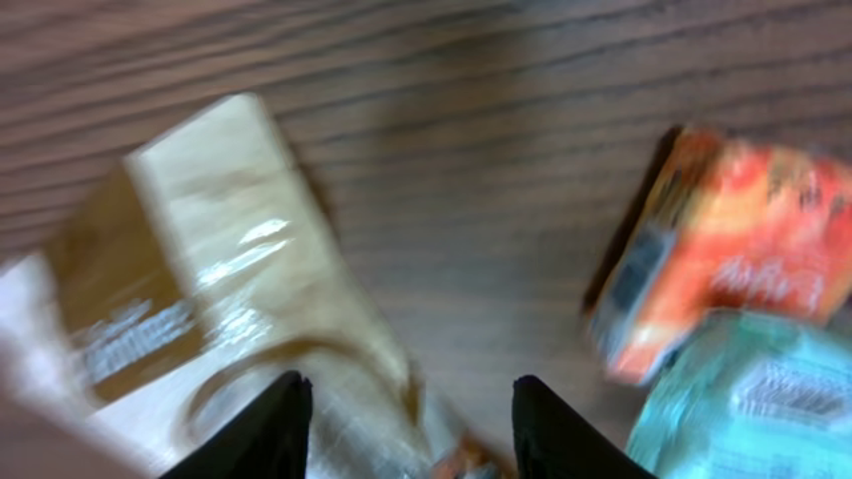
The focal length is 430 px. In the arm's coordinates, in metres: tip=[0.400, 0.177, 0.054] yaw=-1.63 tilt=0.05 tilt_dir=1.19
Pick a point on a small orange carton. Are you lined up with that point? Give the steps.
Small orange carton: at (740, 241)
Spot straight below the gripper: (431, 264)
Gap right in the image ≈ 0.081 m
Gap up in the image ≈ 0.025 m
Image right, in the arm's axes = (cos(yaw), sin(yaw)) = (cos(-1.63), sin(-1.63)) = (-0.059, -0.998)
Image up, in the arm's axes = (-sin(yaw), cos(yaw)) = (0.998, -0.059)
Move = gap right * image right + gap up * image up = 0.081 * (-0.059, -0.998) + 0.025 * (0.998, -0.059) = (0.020, -0.082) m
Target = tip + move = (0.400, 0.177) + (0.020, -0.082) = (0.420, 0.095) m
Length of the move = sqrt(0.020^2 + (-0.082)^2) = 0.084 m
Lined up (within 0.02 m)? 0.084 >= 0.02, so no
